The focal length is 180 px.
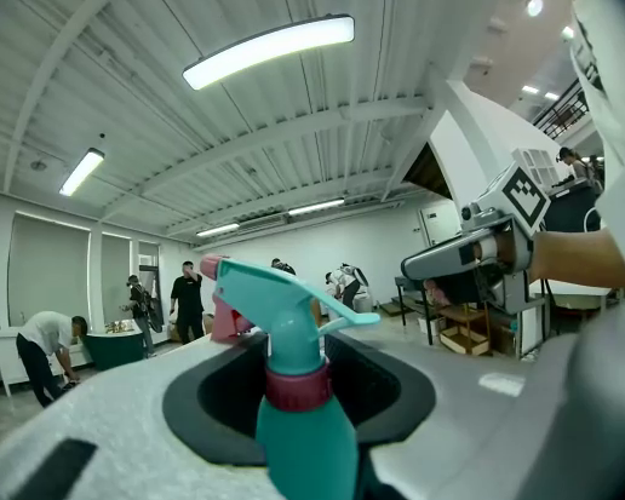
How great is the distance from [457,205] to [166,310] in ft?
20.126

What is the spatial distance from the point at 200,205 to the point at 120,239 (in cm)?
206.8

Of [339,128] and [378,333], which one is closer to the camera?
[339,128]

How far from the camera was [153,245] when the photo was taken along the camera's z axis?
12.155 ft

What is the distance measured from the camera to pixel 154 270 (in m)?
3.688

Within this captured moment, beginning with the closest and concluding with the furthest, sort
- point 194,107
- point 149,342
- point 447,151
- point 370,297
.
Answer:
1. point 194,107
2. point 447,151
3. point 149,342
4. point 370,297

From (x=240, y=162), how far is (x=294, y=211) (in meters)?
1.646

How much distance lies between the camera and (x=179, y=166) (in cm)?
194.0

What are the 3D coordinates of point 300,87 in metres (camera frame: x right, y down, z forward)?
(-0.070, -1.593, 1.434)

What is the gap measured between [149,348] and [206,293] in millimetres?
2558

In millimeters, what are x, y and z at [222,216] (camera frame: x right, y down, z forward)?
(-1971, -750, 3671)

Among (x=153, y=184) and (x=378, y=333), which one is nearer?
(x=153, y=184)

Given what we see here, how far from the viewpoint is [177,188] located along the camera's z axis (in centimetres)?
246.0

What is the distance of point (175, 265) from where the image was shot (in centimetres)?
419.0

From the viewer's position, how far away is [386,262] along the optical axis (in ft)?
15.670

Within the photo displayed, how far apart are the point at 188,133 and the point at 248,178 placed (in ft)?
4.296

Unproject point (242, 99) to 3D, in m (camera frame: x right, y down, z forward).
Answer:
(-0.644, -1.481, 1.396)

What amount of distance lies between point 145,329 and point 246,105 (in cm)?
410.1

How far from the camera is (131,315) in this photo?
271.8cm

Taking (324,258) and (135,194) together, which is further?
(324,258)

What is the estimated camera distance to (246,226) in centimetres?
455.9

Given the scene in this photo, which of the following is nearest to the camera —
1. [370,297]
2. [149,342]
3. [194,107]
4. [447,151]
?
[194,107]

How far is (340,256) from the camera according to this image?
4.877 meters
